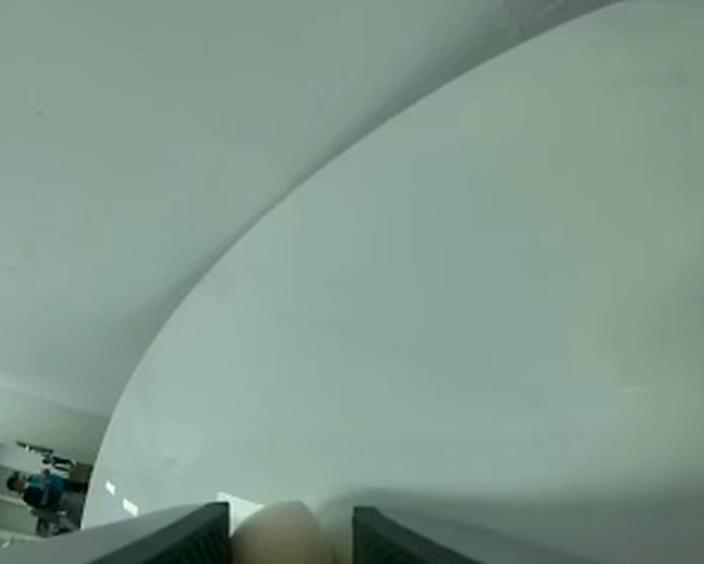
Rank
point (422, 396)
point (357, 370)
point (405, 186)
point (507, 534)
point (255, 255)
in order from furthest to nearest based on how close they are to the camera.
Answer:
point (255, 255) → point (405, 186) → point (357, 370) → point (422, 396) → point (507, 534)

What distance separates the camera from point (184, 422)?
24.5 cm

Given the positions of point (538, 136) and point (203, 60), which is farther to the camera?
point (203, 60)

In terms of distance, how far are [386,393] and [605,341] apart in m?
0.070

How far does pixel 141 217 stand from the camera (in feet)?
0.895

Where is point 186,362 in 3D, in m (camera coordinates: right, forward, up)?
(-0.144, 0.287, -0.069)

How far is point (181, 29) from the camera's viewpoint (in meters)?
0.148

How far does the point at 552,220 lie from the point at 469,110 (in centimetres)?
7.1

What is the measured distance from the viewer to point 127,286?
1.243 feet

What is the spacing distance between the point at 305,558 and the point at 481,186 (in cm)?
13.5

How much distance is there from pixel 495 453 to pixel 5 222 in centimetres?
44.5

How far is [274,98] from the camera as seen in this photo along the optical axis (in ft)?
0.606

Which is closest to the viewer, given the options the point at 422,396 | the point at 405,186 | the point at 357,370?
the point at 422,396

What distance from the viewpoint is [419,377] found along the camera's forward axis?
0.115 m

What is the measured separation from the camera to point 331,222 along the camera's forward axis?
19.2cm

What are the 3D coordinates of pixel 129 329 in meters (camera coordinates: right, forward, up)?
(-0.354, 0.505, -0.069)

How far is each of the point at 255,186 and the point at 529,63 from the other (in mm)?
177

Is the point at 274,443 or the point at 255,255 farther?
the point at 255,255

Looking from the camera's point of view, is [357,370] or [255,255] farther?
[255,255]

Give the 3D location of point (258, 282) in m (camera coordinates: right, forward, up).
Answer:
(-0.062, 0.233, 0.001)

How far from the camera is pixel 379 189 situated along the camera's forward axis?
0.569 ft

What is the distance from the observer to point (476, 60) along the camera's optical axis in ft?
0.521

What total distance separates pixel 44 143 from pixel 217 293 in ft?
0.583
